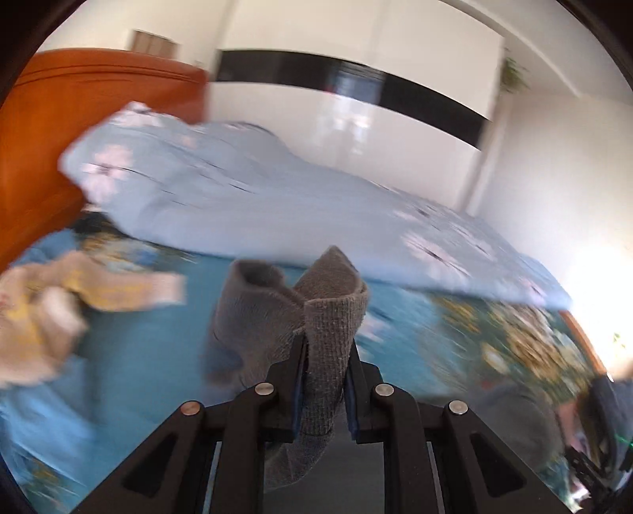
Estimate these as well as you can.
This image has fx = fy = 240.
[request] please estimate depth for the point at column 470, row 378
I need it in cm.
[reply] About 33.9 cm
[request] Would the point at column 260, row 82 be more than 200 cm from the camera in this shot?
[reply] No
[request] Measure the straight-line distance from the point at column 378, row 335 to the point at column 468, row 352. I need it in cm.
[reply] About 19.6 cm
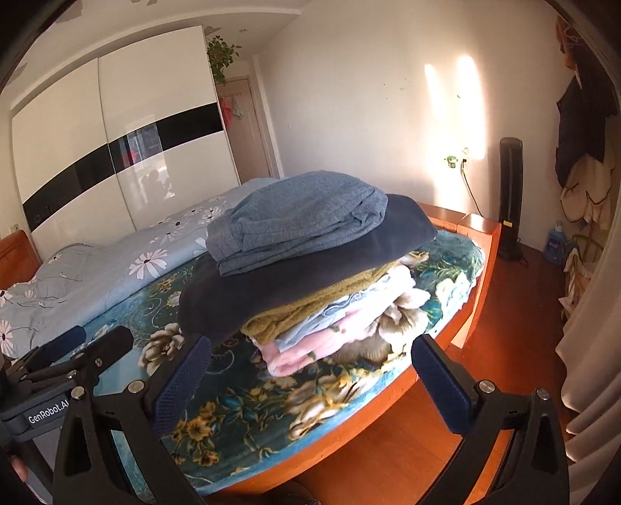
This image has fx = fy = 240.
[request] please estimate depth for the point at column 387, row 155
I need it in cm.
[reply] About 200.2 cm
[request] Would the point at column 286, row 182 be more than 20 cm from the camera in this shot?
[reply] Yes
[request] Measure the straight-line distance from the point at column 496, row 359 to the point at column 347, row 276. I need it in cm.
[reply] About 80.5 cm
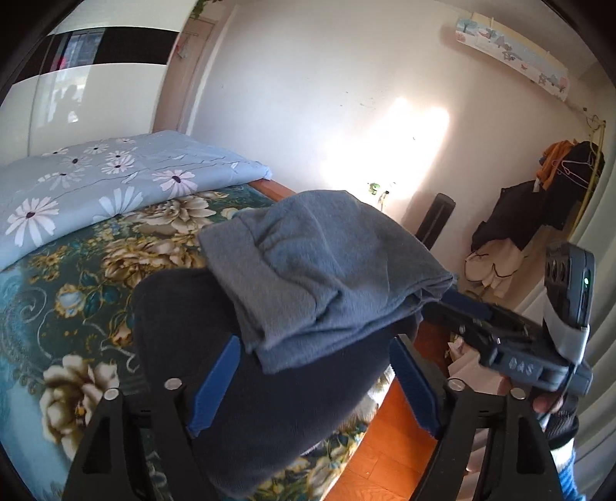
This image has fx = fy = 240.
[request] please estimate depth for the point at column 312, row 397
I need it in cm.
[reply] About 16.3 cm
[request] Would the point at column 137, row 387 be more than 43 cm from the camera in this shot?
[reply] No
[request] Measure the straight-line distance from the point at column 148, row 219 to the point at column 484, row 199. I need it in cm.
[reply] About 193.5 cm
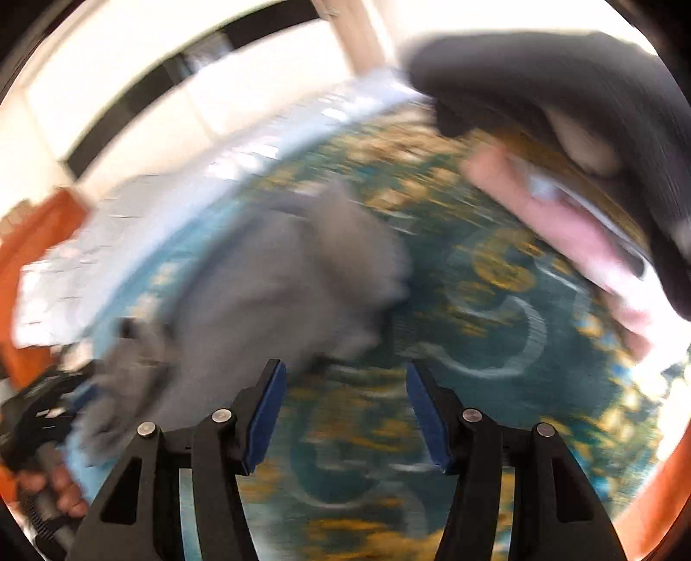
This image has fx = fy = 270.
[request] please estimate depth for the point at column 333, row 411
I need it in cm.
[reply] About 15.4 cm
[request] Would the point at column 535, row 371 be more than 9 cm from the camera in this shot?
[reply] Yes
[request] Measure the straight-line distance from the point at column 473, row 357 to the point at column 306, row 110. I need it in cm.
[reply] About 82.1 cm
